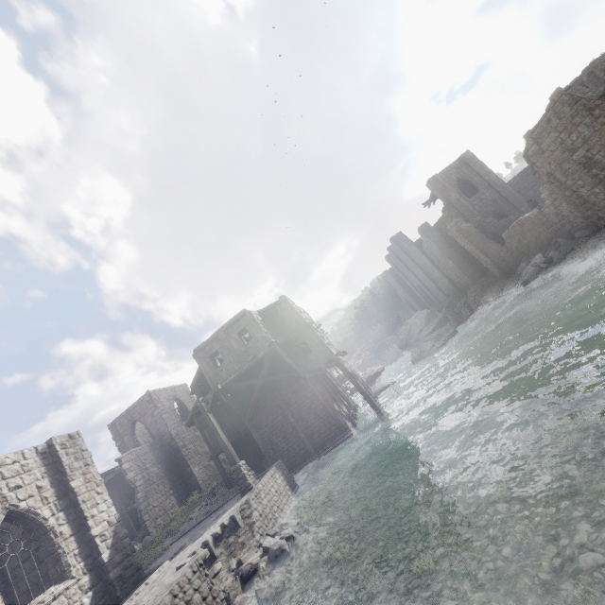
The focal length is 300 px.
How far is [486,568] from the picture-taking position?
4660 millimetres

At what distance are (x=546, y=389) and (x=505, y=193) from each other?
3417 centimetres

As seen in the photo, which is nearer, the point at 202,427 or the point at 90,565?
the point at 90,565

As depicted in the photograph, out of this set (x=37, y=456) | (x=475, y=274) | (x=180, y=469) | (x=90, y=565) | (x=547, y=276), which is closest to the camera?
(x=90, y=565)

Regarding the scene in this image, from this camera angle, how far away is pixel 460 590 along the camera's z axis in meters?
4.60

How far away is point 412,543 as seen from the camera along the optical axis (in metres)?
6.27

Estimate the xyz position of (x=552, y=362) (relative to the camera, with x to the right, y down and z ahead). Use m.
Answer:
(8.13, 1.95, 9.84)

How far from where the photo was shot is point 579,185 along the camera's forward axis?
694 inches

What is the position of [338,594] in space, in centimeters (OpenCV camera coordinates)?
(75, 601, 623)

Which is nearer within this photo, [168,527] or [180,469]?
[168,527]

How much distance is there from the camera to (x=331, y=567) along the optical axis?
23.9ft

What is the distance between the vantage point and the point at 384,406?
20.7m

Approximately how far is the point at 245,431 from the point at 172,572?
13588 millimetres

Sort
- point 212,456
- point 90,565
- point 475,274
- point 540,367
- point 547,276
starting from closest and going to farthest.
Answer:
1. point 540,367
2. point 90,565
3. point 547,276
4. point 212,456
5. point 475,274

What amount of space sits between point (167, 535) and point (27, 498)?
10477 mm

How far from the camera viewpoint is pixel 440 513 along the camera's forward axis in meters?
6.57

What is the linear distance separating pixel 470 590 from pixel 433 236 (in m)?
35.3

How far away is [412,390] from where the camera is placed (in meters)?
20.0

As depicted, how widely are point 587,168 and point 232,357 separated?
23051 millimetres

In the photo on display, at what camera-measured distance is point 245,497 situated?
499 inches

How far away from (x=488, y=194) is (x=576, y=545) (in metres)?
39.2

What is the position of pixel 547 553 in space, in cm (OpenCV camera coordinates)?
(342, 350, 422)
